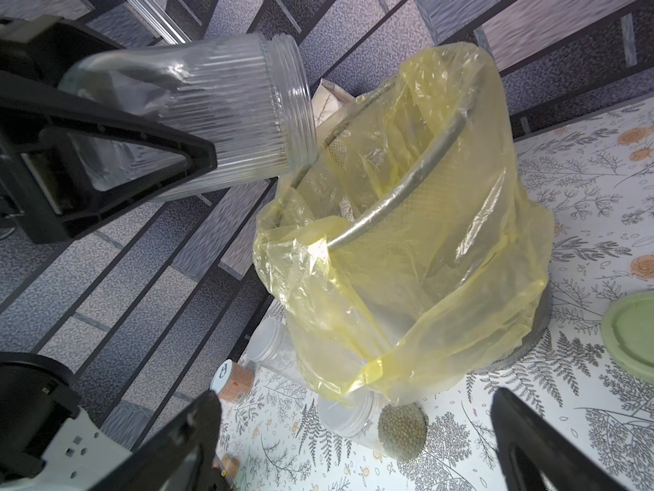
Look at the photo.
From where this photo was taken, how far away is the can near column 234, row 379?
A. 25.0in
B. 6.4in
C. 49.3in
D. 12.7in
A. 25.0in
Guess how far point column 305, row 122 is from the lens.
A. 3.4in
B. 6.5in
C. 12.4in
B. 6.5in
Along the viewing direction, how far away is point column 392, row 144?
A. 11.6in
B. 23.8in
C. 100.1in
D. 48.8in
A. 11.6in
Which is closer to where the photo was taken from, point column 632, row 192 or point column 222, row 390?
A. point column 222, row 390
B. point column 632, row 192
B. point column 632, row 192
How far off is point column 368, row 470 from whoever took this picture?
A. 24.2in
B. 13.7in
B. 13.7in
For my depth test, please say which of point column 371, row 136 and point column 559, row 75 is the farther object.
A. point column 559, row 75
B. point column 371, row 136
A. point column 559, row 75
